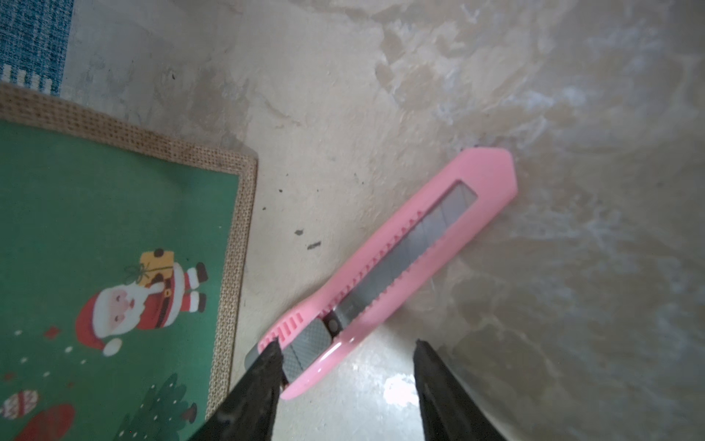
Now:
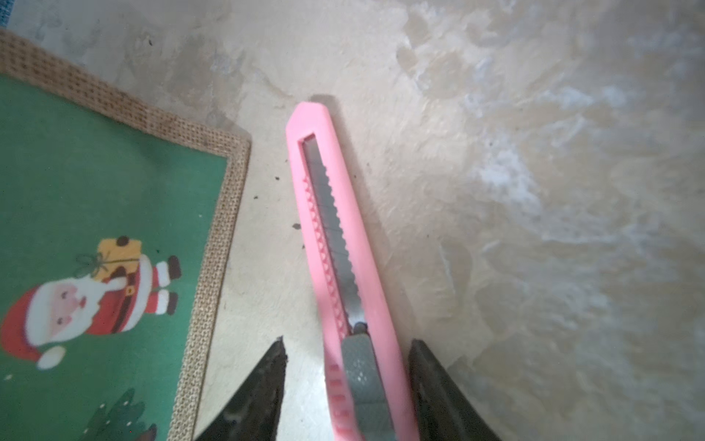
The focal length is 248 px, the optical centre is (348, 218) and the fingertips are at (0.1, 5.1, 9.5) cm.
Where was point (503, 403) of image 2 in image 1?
[480, 388]
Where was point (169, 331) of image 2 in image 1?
[201, 326]
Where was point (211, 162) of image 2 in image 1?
[226, 180]
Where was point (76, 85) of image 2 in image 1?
[114, 132]
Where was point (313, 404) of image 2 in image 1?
[318, 388]
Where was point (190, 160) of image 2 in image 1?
[208, 180]
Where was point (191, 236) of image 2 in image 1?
[213, 245]
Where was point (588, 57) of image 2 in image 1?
[548, 59]
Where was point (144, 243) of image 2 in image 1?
[176, 253]
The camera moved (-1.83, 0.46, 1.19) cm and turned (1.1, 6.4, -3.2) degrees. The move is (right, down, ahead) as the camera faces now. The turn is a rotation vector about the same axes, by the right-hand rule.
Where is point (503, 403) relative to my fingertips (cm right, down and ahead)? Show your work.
In image 1: (480, 388)
Lens distortion: small
With the camera's turn undone = (480, 388) rotated by (-1.1, -6.4, 3.2) degrees = (439, 393)
Parallax in x = 439 - 503 = -64 px
Pixels from centre = 439 - 348 = 91 px
Depth = (focal length × move right - pixels from centre × move ahead) / parallax = (248 × (-1.83) - 91 × 1.19) / (-64) = (-453.84 - 108.29) / (-64) = -562.13 / (-64) = 8.8 cm
Right of the camera ≈ 5.5 cm
Down from the camera ≈ 6.1 cm
Offset = (right, down, depth) - fingertips = (5.5, 6.1, 8.8) - (0.1, 5.1, 9.5) = (5.4, 1.0, -0.7) cm
Is that point where the fingertips would close? no
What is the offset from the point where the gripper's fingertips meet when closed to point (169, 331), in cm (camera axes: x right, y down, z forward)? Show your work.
In image 1: (201, 326)
Lens distortion: small
With the camera's turn undone = (201, 326) rotated by (-1.1, -6.4, 3.2) degrees = (152, 331)
Parallax in x = 152 - 169 = -17 px
Pixels from centre = 152 - 348 = -196 px
Depth = (focal length × move right - pixels from centre × move ahead) / parallax = (248 × (-1.83) - (-196) × 1.19) / (-17) = (-453.84 - (-233.24)) / (-17) = -220.6 / (-17) = 13.0 cm
Right of the camera ≈ -9.4 cm
Down from the camera ≈ 5.5 cm
Offset = (right, down, depth) - fingertips = (-9.4, 5.5, 13.0) - (0.1, 5.1, 9.5) = (-9.5, 0.4, 3.5) cm
Is that point where the fingertips would close? no
